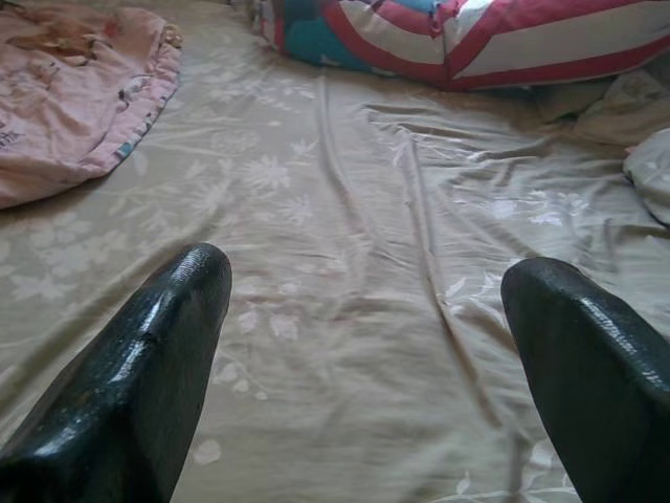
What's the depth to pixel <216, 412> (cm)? Roughly 39cm
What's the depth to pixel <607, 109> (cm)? Roughly 86cm
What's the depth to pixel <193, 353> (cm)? Roughly 8cm
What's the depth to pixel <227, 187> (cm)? Roughly 65cm
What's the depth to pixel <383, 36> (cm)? Roughly 93cm
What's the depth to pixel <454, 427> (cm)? Roughly 40cm
